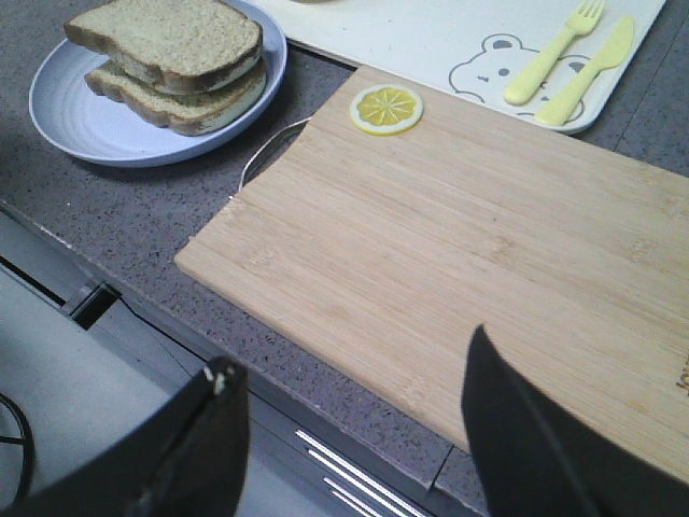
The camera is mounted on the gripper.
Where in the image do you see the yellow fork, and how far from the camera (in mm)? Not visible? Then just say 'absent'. column 554, row 49, 465 millimeters
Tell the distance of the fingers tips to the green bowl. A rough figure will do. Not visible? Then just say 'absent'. absent
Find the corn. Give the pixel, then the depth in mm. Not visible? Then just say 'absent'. absent
